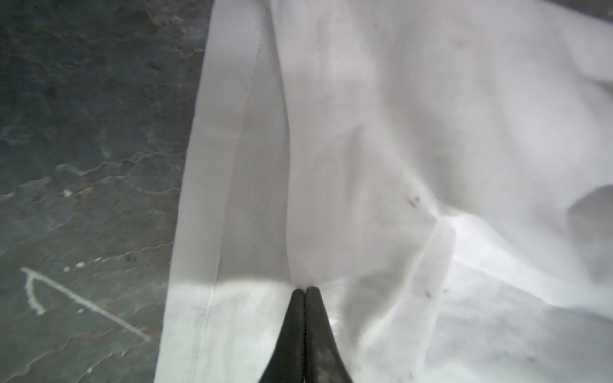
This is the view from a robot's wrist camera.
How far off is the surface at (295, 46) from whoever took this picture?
about 9.1 centimetres

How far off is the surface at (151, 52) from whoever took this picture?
about 9.3 centimetres

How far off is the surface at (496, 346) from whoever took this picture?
about 10.7 centimetres

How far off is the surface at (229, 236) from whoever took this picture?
about 10.9 centimetres

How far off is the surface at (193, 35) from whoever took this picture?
about 9.2 centimetres

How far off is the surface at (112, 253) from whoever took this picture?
about 10.8 centimetres

